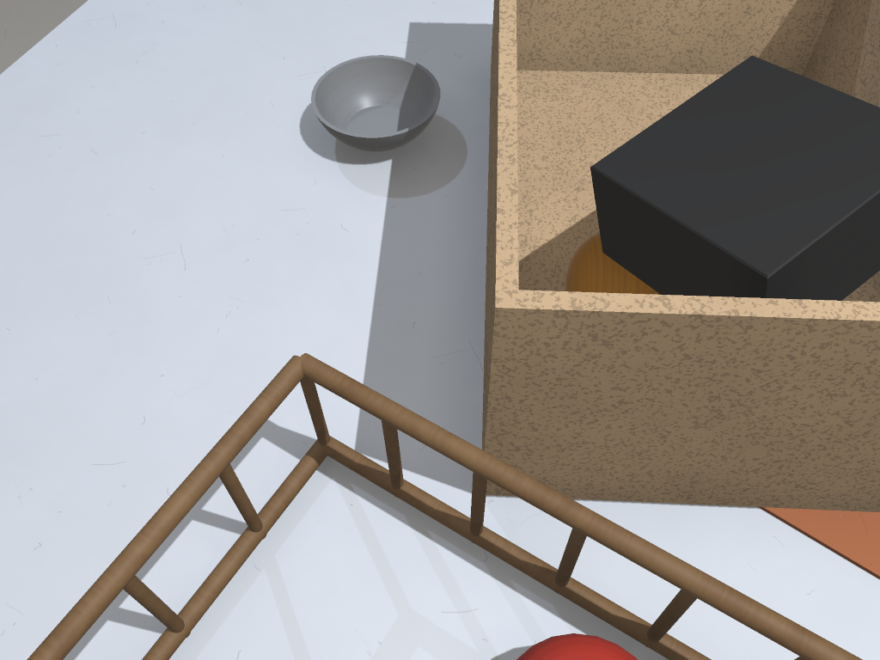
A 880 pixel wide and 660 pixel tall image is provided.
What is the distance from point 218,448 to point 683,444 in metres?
0.21

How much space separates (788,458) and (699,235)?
0.12 meters

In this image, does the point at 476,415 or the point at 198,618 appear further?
the point at 476,415

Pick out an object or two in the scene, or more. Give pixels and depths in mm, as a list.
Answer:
- box [748,191]: 340 mm

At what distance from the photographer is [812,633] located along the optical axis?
28.8cm

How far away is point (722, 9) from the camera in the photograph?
577mm

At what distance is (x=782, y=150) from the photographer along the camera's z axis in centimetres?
35.0

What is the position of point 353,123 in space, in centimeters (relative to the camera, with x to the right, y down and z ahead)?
(-6.7, -16.1, 59.8)

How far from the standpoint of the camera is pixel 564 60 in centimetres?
62.1

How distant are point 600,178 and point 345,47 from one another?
0.37 m

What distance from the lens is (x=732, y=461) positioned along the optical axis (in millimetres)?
372

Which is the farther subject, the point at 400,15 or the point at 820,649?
the point at 400,15

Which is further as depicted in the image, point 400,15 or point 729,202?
point 400,15

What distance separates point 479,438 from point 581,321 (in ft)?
0.57

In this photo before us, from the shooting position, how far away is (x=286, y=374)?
35.6cm

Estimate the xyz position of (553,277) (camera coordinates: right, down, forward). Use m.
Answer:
(0.074, -0.035, 0.504)

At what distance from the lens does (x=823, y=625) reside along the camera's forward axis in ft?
1.25

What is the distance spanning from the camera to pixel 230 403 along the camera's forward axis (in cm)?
45.8
